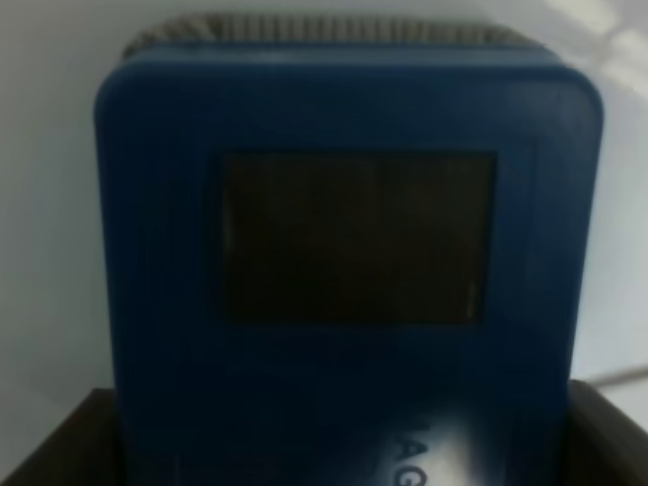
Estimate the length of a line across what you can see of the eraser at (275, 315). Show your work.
Real span ≈ 5.5 cm
Edges: (111, 315), (576, 315)
Apparent span = 576 − 111 = 465 px
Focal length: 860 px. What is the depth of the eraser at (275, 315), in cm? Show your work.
Distance = focal length × real span / apparent span = 860 × 5.5 / 465 = 10.2 cm
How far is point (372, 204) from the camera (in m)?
0.099
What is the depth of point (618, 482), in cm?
9.3
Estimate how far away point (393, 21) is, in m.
0.123
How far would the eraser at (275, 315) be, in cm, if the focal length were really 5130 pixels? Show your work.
Distance = focal length × real span / apparent span = 5130 × 5.5 / 465 = 60.7 cm
